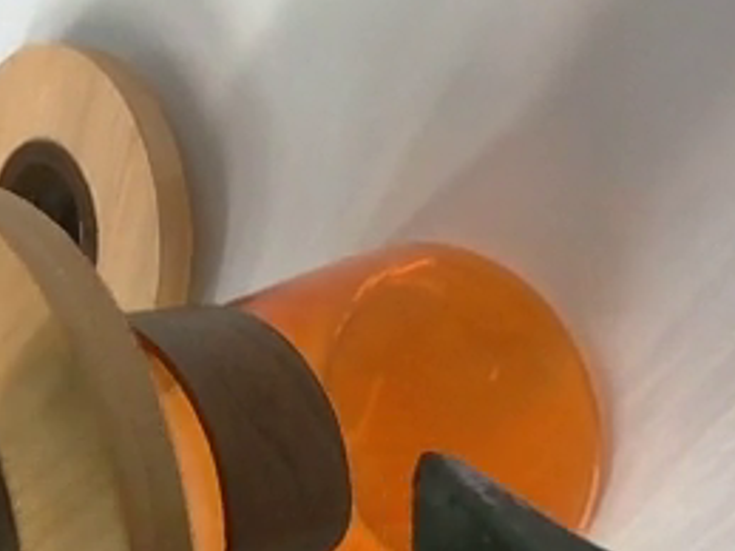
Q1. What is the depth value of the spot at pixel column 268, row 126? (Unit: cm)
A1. 31.1 cm

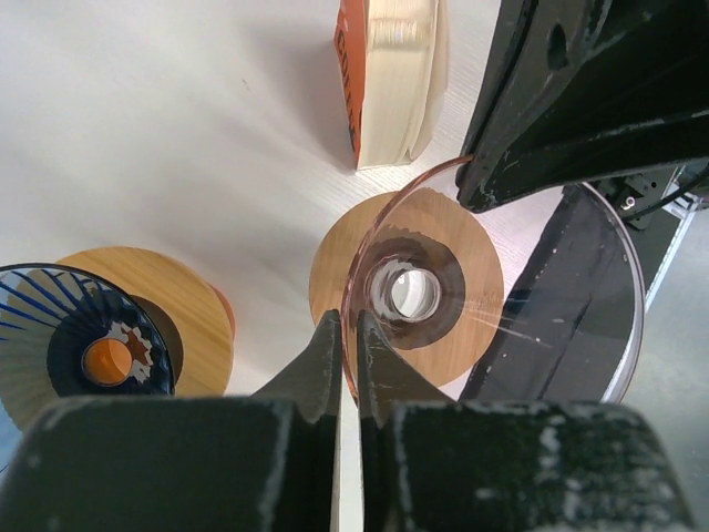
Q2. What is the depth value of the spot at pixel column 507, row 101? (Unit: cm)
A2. 11.3 cm

